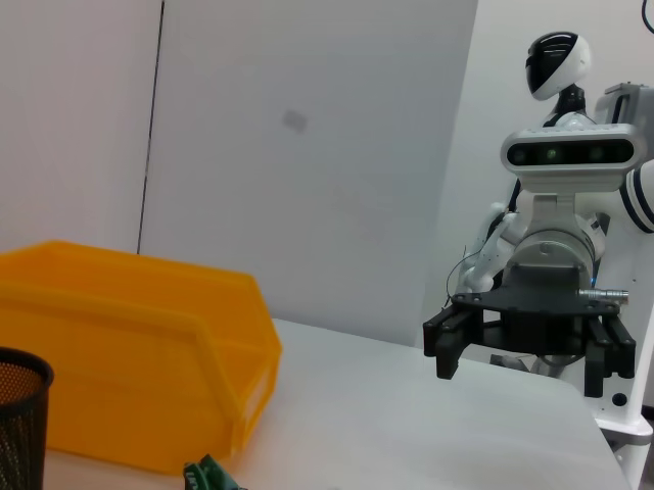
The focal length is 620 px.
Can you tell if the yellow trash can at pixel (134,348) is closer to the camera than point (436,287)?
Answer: yes
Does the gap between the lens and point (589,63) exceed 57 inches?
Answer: yes
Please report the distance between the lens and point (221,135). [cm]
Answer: about 83.3 centimetres
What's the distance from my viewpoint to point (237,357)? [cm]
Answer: about 52.5 centimetres
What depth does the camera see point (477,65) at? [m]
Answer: about 2.324 metres
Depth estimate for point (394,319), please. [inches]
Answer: about 32.5 inches
